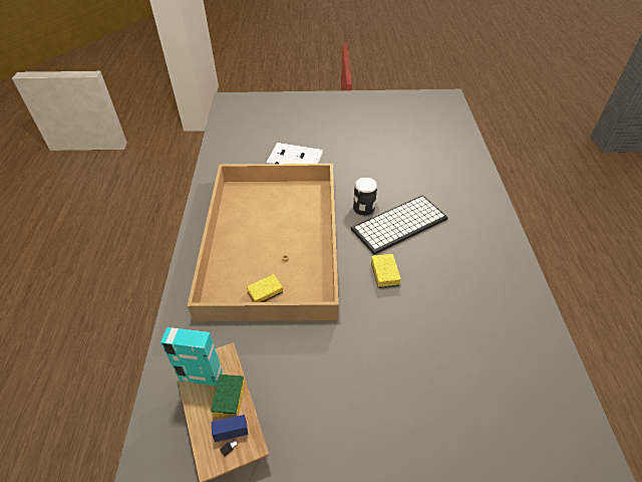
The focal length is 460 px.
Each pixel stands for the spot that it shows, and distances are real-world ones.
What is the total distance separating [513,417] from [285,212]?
904 millimetres

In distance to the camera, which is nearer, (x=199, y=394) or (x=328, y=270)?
(x=199, y=394)

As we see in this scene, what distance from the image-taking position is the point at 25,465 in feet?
6.04

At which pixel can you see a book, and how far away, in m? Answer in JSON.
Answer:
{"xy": [294, 155], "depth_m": 1.765}

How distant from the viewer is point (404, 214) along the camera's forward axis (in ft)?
5.06

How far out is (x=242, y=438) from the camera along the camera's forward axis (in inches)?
39.29

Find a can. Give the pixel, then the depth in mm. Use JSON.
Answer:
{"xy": [364, 196], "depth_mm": 1490}

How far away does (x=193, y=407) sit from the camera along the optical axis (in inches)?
41.14

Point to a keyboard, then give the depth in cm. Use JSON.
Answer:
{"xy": [398, 224], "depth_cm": 150.5}

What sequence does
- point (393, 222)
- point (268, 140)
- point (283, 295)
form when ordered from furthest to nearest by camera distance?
point (268, 140), point (393, 222), point (283, 295)

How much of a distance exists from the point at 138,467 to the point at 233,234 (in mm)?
715

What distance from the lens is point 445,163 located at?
1749 mm

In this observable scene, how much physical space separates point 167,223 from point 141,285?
1.525 ft

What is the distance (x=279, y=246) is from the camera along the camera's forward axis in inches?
57.50

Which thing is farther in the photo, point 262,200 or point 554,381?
point 262,200

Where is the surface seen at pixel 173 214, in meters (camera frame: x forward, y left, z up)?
(2.815, 0.900, 0.162)

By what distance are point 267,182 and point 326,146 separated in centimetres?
31.0

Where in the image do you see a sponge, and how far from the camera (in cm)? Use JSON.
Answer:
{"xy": [385, 271], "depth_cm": 135.2}

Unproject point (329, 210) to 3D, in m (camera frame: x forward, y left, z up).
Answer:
(1.572, -0.029, 0.104)

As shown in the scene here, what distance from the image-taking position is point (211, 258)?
56.20 inches

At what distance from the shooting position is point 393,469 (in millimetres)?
1016
